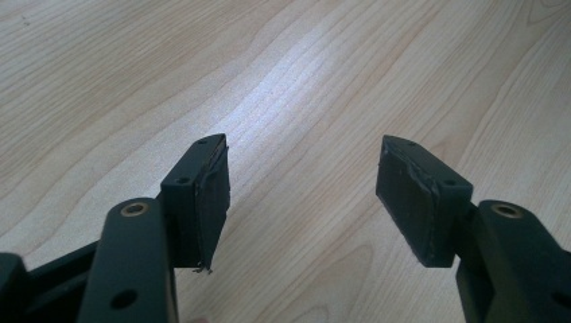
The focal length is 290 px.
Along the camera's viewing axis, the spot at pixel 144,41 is 16.1 cm out.
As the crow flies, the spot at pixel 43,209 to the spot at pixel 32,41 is 9.0 cm.
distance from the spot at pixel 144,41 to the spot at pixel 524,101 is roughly 24.4 cm
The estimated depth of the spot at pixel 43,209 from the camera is 12.8 cm.
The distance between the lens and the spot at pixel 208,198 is 8.4 cm.
